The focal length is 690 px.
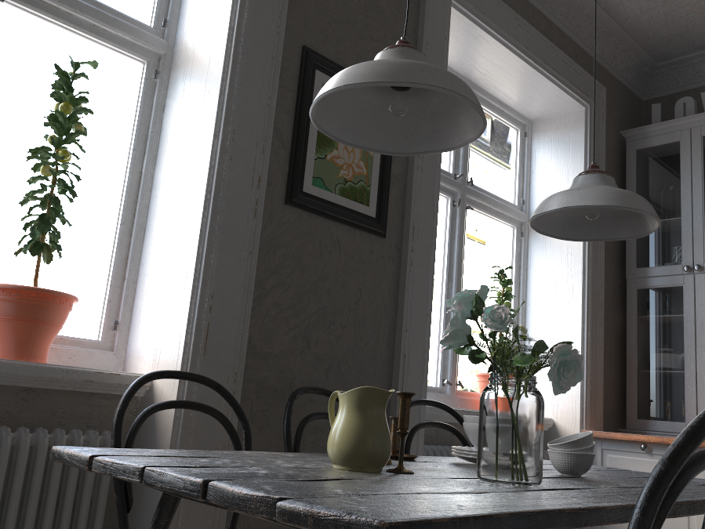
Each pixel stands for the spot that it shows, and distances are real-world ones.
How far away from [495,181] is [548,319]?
6.81m

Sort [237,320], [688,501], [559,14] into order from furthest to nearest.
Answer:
[559,14] > [237,320] > [688,501]

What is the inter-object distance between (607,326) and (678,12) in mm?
1904

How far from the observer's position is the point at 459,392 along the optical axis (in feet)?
12.2

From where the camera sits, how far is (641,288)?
13.7 ft

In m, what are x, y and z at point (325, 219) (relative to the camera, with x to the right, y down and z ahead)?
(-0.10, -0.17, 2.59)

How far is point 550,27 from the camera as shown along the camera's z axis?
157 inches

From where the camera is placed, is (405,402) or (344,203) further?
(344,203)

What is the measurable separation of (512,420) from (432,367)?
25.8ft

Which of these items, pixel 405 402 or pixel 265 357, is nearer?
pixel 405 402

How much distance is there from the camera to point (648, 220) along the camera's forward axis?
6.87ft

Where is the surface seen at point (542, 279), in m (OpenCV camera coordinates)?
(1.14, 0.09, 4.16)

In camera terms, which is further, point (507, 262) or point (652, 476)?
point (507, 262)

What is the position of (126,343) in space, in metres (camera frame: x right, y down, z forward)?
(-0.77, 0.27, 2.39)

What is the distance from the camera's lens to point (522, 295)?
13.8ft

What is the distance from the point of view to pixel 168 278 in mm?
2277

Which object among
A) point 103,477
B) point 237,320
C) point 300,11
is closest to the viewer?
point 103,477

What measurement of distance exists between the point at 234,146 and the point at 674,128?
309cm

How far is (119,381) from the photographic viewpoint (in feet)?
7.04

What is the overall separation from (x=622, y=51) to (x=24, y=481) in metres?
4.18

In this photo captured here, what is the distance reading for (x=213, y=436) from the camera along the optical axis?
2143 mm

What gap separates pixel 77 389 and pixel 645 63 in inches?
163

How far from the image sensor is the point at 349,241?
2671 millimetres
